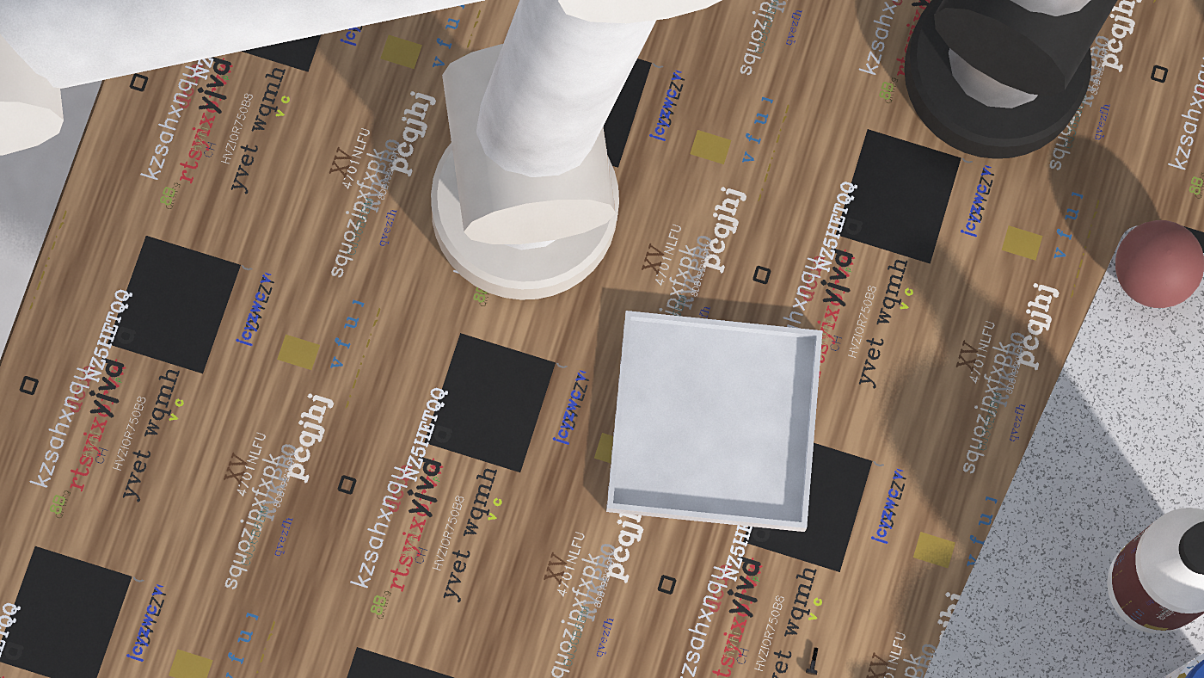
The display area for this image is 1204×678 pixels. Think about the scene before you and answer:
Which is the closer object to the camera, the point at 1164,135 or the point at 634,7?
the point at 634,7

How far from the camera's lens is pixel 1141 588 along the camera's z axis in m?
1.918

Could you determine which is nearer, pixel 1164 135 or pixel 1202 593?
pixel 1202 593

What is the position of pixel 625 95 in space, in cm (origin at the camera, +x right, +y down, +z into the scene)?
(1.6, -16.0, 206.6)

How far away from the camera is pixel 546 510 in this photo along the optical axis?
1.999 m

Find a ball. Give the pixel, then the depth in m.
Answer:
(1159, 263), 1.996 m

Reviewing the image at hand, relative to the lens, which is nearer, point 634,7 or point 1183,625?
point 634,7

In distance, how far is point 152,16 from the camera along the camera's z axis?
153.0 cm

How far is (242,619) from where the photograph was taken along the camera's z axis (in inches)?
77.75

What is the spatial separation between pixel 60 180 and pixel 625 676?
3.223 feet

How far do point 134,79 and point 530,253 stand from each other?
0.948 feet

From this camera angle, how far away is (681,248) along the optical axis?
2.043 meters

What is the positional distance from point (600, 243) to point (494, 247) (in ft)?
0.222

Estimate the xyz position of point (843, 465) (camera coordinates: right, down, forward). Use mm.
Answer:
(155, 81, 2014)

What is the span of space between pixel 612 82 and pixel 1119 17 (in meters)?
0.524

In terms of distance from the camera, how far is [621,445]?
2008mm

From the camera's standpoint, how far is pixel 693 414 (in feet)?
6.610

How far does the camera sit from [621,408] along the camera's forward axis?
6.573 feet
